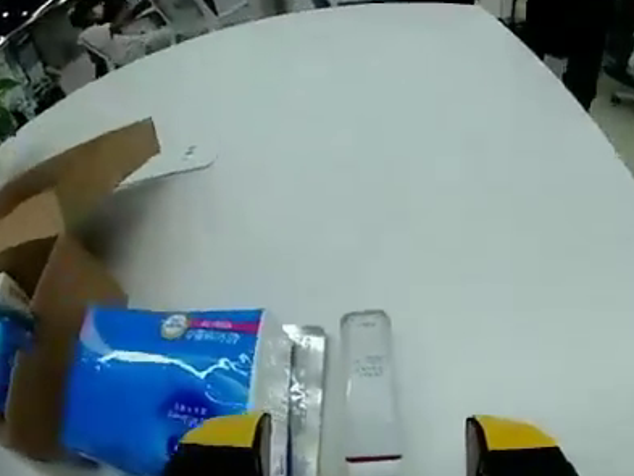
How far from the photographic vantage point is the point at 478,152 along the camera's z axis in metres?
0.288

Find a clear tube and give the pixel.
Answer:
(368, 397)

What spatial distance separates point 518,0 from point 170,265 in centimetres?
400.7

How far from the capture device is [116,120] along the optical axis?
1.745 feet

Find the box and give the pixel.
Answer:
(49,333)

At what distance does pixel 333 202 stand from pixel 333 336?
11.5 cm

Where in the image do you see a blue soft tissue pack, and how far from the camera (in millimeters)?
(163,381), 139 millimeters

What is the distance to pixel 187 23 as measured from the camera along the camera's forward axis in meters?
2.021

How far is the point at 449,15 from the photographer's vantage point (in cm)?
58.1

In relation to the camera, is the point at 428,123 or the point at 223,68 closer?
the point at 428,123

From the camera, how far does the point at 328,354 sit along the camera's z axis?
0.198 metres

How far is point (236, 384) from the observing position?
0.442ft

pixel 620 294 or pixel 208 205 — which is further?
pixel 208 205

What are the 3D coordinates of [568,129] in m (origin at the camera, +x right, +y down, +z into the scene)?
(0.276, -0.130, 0.292)

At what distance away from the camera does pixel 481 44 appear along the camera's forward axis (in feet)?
1.501

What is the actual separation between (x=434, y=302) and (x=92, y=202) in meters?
0.257

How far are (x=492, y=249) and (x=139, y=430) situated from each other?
24.7 centimetres

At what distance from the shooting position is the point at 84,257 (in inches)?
8.24

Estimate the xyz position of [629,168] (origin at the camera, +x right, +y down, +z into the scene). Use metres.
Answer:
(1.638, -0.427, 1.215)

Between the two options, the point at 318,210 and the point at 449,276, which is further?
the point at 318,210
